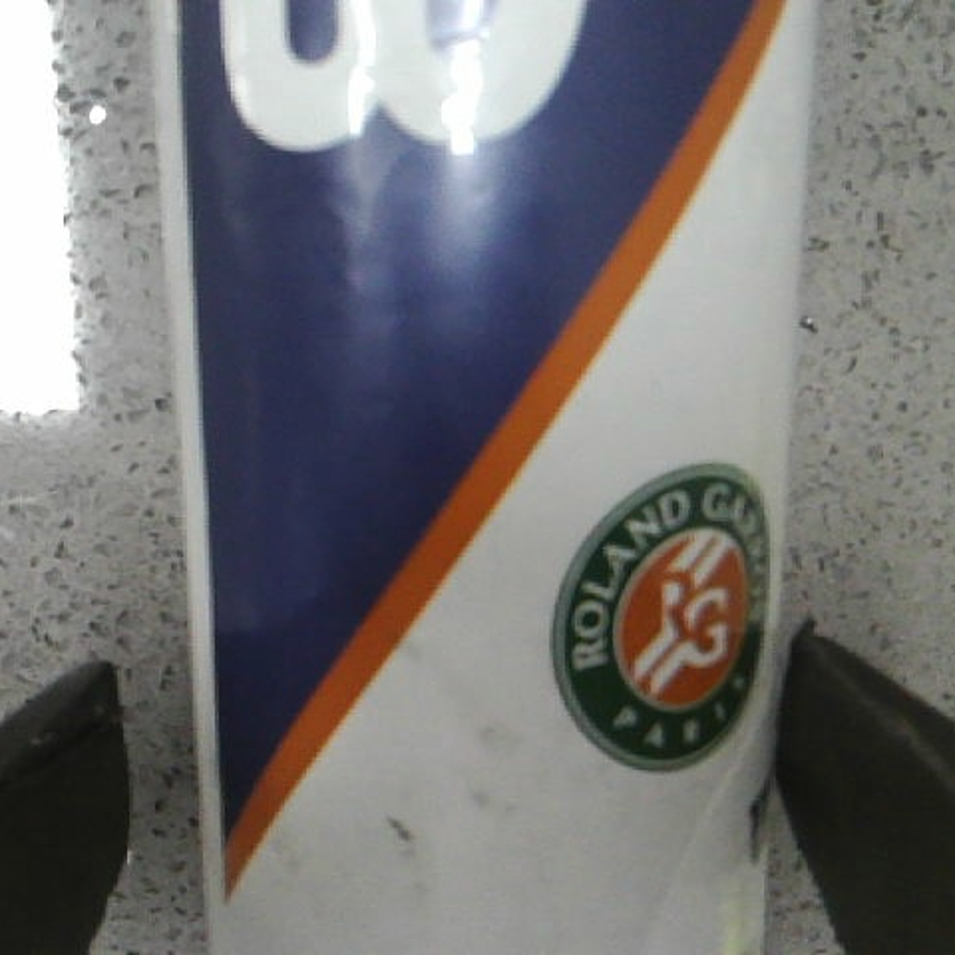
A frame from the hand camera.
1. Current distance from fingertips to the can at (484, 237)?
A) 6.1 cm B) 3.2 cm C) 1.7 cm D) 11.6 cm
A
